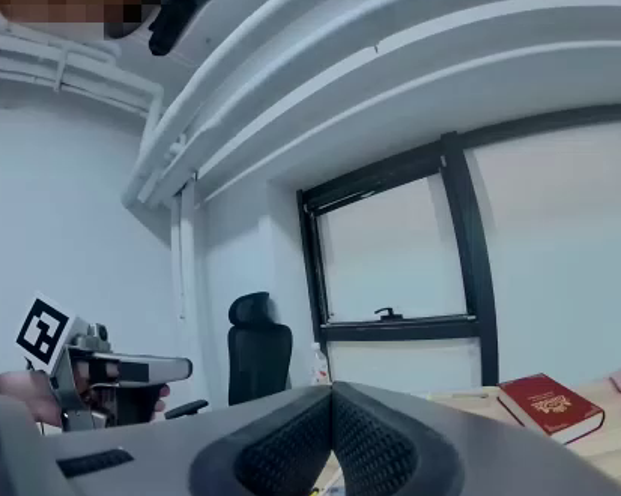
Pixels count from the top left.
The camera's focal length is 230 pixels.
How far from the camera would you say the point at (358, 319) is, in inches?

about 48.9 inches

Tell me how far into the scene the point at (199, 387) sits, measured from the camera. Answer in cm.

about 129.9 centimeters

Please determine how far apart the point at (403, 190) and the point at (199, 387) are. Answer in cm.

about 176.4 centimeters

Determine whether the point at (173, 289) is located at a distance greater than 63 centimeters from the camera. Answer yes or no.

yes

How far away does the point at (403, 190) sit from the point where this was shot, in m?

about 1.126 meters

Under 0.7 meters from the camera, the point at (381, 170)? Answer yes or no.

no

